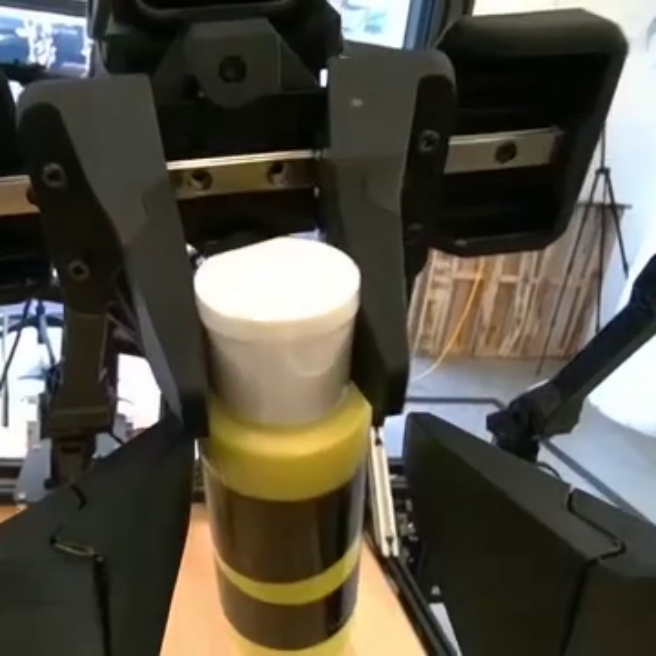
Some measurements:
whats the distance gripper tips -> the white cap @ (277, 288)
Roughly 32 mm

